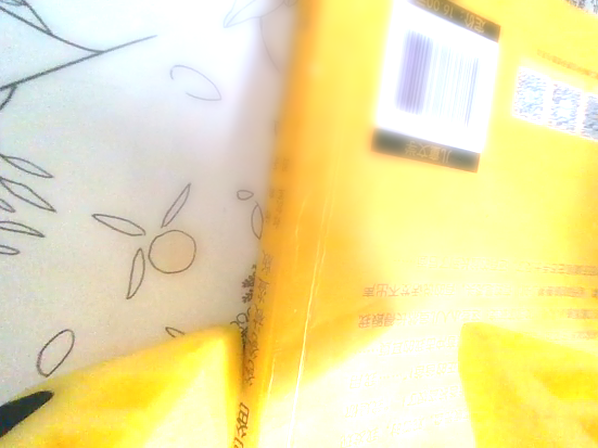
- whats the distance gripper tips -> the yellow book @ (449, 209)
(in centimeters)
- Approximately 4.1 centimetres.
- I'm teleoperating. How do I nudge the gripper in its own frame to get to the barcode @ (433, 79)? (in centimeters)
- 2.0 centimetres right, 5.1 centimetres up, 3.4 centimetres forward.
